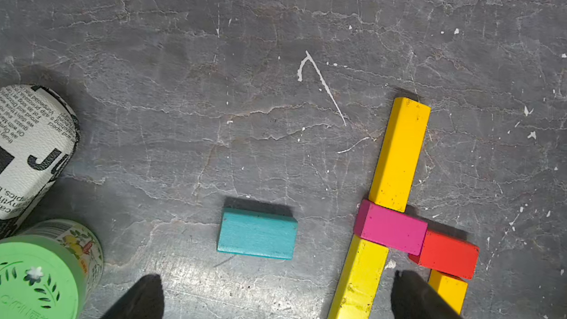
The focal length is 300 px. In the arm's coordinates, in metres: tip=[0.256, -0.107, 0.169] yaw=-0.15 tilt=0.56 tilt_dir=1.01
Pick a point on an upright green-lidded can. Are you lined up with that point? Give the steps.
Upright green-lidded can: at (9, 303)
Spot straight below the gripper: (231, 197)
Offset right in the picture ~ -0.127 m
Offset up in the picture ~ -0.041 m
Picture right, in the arm's axes = (cos(yaw), sin(yaw)) = (cos(-0.15), sin(-0.15)) = (0.989, -0.149)
Picture up, in the arm's axes = (-sin(yaw), cos(yaw)) = (0.149, 0.989)
Move = offset right * picture right + offset up * picture up = -0.127 * (0.989, -0.149) + (-0.041) * (0.149, 0.989) = (-0.132, -0.022) m
Target = tip + move = (0.256, -0.107) + (-0.132, -0.022) = (0.124, -0.129) m
Length of the move = sqrt((-0.132)**2 + (-0.022)**2) = 0.134 m
Lined up (within 0.02 m)? 0.134 >= 0.02, so no
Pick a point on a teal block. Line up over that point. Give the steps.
Teal block: at (257, 233)
Spot straight below the gripper: (231, 197)
Offset right in the picture ~ 0.019 m
Offset up in the picture ~ -0.024 m
Picture right, in the arm's axes = (cos(yaw), sin(yaw)) = (cos(-0.15), sin(-0.15)) = (0.989, -0.149)
Picture up, in the arm's axes = (-sin(yaw), cos(yaw)) = (0.149, 0.989)
Move = offset right * picture right + offset up * picture up = 0.019 * (0.989, -0.149) + (-0.024) * (0.149, 0.989) = (0.015, -0.027) m
Target = tip + move = (0.256, -0.107) + (0.015, -0.027) = (0.271, -0.134) m
Length of the move = sqrt(0.015**2 + (-0.027)**2) = 0.031 m
Already lined up (within 0.02 m)? 0.031 >= 0.02, so no
